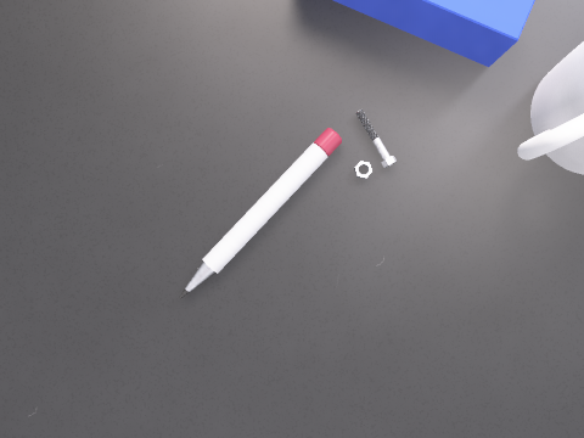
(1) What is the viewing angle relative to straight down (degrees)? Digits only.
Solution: 4
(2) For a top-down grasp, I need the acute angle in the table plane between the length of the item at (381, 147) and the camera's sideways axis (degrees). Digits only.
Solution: 60
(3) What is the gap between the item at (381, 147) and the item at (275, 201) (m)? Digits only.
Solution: 0.016
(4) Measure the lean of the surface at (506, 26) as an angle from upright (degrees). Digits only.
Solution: 89
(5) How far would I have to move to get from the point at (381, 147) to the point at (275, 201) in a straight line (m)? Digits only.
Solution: 0.073
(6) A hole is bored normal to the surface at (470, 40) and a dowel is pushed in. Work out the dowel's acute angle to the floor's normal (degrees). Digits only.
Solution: 90
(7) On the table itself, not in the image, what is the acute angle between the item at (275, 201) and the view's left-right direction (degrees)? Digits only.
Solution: 47
